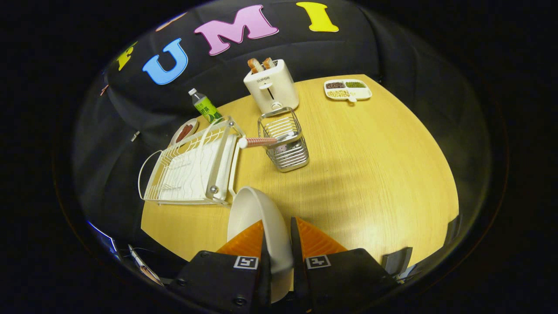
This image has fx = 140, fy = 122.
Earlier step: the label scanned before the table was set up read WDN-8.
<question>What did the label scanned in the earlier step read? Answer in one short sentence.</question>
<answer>The scanned label read WDN-8.</answer>
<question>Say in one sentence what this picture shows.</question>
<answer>A wide-angle view from above a gripper shows a light wooden table with a toaster holding bread, wire racks, a bottle, a divided tray and a white bowl, with colourful letters on a dark background behind it.</answer>
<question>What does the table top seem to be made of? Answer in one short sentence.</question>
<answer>The table top seems to be made of light-coloured wood.</answer>
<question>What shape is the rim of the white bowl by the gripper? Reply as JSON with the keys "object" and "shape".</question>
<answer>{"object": "white bowl", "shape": "round"}</answer>
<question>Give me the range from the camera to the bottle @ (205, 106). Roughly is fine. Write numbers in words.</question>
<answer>forty-three centimetres</answer>
